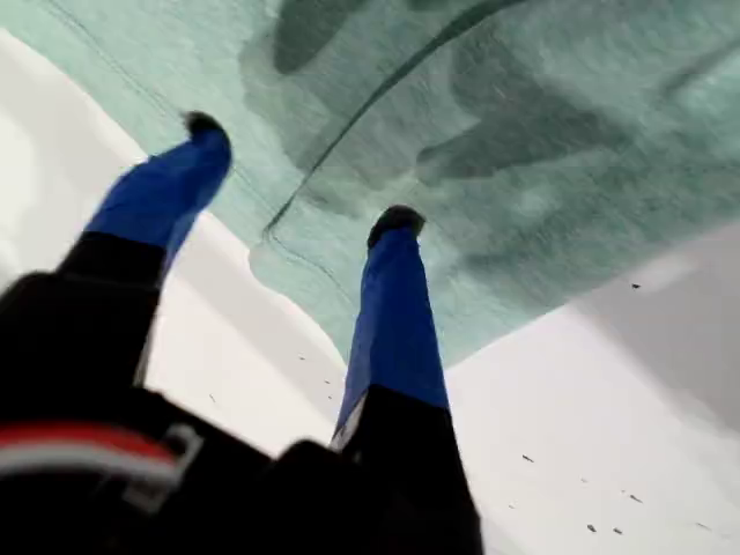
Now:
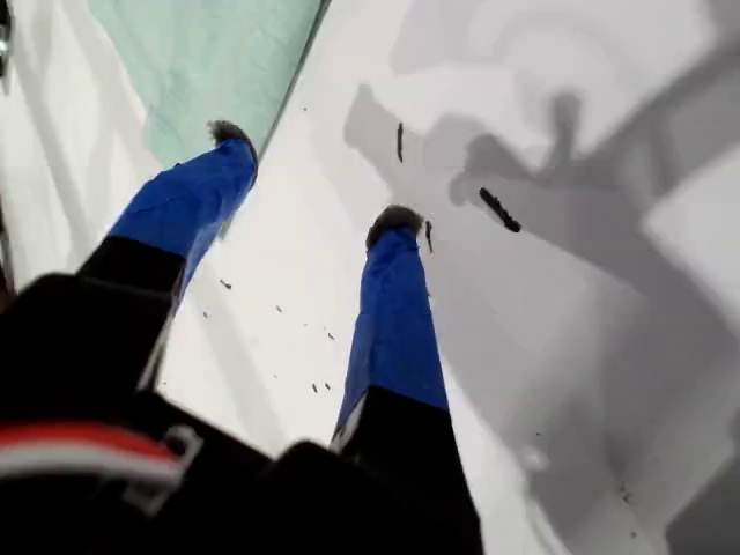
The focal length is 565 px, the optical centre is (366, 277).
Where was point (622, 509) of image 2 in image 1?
out of view
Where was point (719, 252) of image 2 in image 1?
out of view
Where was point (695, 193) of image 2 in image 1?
out of view
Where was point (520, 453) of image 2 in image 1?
out of view
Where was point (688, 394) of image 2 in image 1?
out of view
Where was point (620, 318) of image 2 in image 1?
out of view
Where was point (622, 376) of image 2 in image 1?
out of view
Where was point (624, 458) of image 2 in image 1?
out of view
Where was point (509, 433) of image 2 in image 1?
out of view
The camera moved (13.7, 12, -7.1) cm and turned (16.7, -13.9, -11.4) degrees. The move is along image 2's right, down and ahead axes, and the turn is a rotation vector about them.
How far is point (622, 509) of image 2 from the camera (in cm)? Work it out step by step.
Same point in image 1: out of view, so can't triangulate
Estimated depth ≈ 15.1 cm
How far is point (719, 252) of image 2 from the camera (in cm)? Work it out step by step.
Same point in image 1: out of view, so can't triangulate
Estimated depth ≈ 11.9 cm
